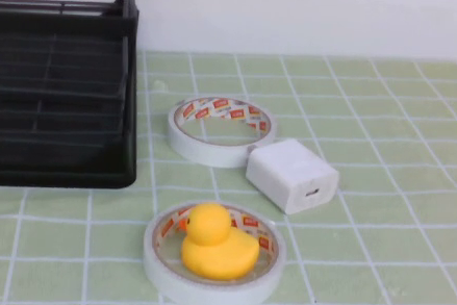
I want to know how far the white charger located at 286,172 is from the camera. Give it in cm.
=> Roughly 46.7 cm.
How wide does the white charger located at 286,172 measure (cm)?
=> Roughly 6.7 cm.
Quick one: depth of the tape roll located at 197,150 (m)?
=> Roughly 0.518 m.
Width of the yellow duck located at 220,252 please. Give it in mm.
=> Roughly 48 mm.
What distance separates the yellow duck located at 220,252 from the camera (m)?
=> Roughly 0.408 m.
